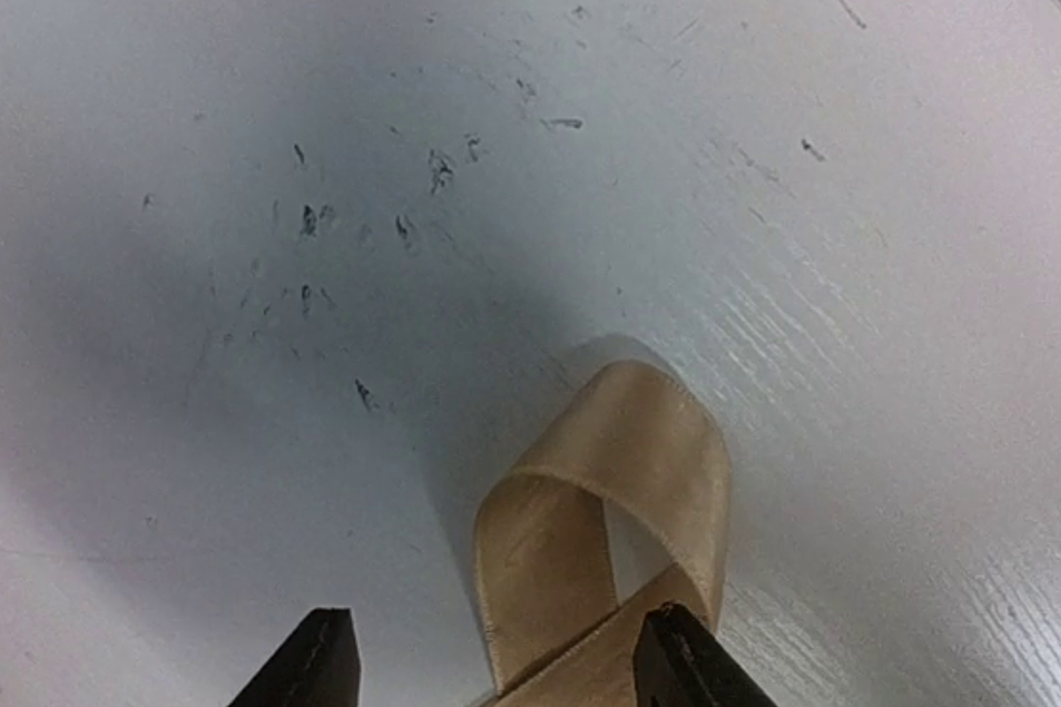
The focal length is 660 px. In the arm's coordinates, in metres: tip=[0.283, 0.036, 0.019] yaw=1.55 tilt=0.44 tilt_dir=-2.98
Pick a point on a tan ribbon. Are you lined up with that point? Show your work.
Tan ribbon: pixel (633, 446)
Spot straight below the gripper: (517, 574)
Gap right in the image ≈ 0.019 m
Gap up in the image ≈ 0.028 m
Image right, in the arm's axes = (cos(yaw), sin(yaw)) = (cos(1.55), sin(1.55)) = (0.021, 1.000)
Image up, in the arm's axes = (-sin(yaw), cos(yaw)) = (-1.000, 0.021)
Move = gap right × image right + gap up × image up = 0.019 × (0.021, 1.000) + 0.028 × (-1.000, 0.021) = (-0.028, 0.020) m
New position = tip + move = (0.283, 0.036) + (-0.028, 0.020) = (0.255, 0.056) m
Distance to move = √((-0.028)² + 0.020²) = 0.034 m
Lined up (within 0.02 m)? 0.034 ≥ 0.02, so no
